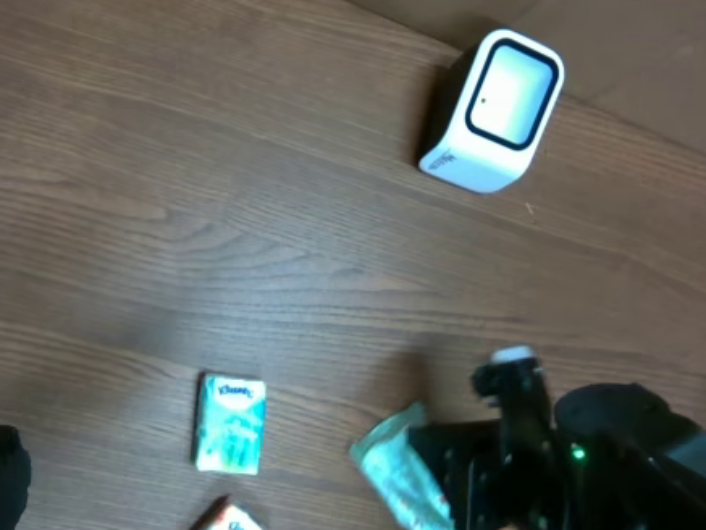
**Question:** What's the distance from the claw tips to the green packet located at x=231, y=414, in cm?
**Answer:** 33.5 centimetres

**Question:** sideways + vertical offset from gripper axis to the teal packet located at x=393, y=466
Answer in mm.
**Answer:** Right 100 millimetres and down 292 millimetres

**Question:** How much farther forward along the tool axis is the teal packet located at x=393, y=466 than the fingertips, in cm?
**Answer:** 27.5 centimetres

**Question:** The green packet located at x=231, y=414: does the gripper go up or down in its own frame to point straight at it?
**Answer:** Down

